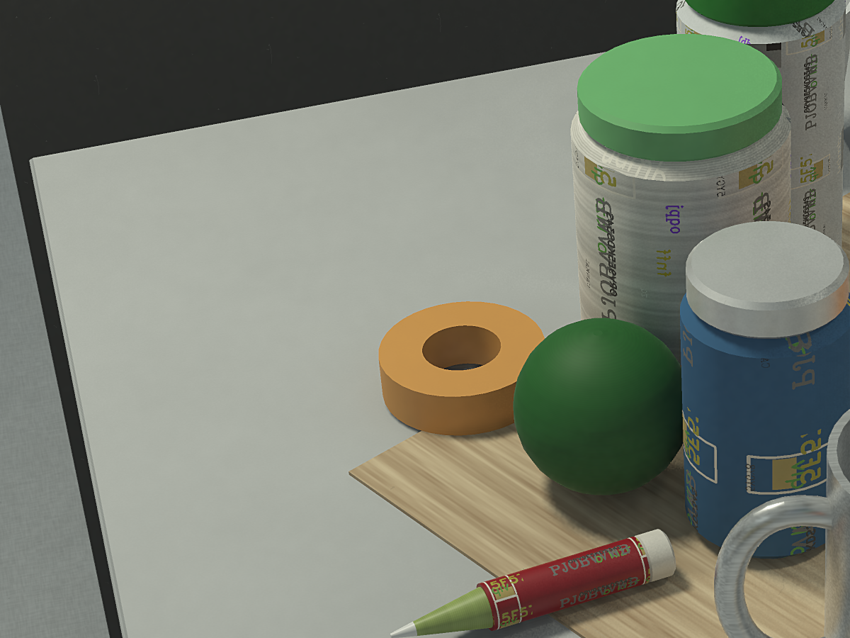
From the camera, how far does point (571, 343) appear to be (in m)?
0.876

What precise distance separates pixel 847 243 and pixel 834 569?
0.309 meters

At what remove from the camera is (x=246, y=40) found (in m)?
1.327

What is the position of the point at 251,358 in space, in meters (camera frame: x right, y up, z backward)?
(-0.073, -0.017, -1.004)

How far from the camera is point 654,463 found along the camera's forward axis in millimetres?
877

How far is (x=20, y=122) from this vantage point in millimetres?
1321

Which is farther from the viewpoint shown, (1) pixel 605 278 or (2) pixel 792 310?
(1) pixel 605 278

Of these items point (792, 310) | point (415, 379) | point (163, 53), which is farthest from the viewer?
point (163, 53)

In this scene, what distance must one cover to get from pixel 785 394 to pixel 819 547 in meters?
0.080

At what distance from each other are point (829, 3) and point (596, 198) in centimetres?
13.1

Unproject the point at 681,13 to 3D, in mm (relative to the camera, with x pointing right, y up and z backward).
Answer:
(103, 123, -959)

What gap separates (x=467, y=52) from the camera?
136.3cm

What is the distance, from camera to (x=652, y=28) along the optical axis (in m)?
1.383

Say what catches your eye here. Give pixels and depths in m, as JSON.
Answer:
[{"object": "marker", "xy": [552, 586], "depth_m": 0.841}, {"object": "jar", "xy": [762, 374], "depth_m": 0.813}]

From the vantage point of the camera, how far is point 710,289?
2.662 ft

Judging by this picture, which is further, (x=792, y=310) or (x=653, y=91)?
(x=653, y=91)

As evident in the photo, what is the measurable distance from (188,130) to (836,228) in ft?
1.125

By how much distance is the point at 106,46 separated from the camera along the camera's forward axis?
1309 millimetres
